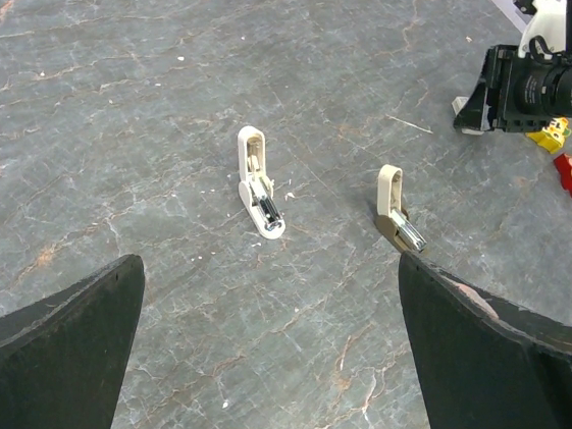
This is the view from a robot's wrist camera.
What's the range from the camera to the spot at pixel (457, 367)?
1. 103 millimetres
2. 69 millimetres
1.

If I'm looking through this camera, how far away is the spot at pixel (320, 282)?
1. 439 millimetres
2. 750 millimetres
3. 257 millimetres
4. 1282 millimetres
1.

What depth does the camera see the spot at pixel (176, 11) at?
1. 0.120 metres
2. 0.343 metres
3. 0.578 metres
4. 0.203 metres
3.

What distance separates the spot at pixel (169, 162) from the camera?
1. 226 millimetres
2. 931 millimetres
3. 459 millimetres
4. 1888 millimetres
3.

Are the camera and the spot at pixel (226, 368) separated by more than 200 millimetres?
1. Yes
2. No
1.

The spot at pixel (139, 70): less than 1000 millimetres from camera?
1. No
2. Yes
2.

